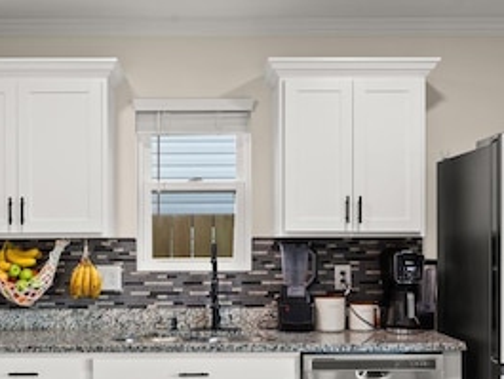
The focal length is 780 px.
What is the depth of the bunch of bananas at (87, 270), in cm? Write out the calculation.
Opposite edges: (85, 241), (81, 299)
True size ~ 28.8 cm
Size in the image = sqrt((85 - 81)**2 + (299 - 241)**2) = 58 px
Depth = focal length * true size / size in the image = 780 * 28.8 / 58 = 387.3 cm
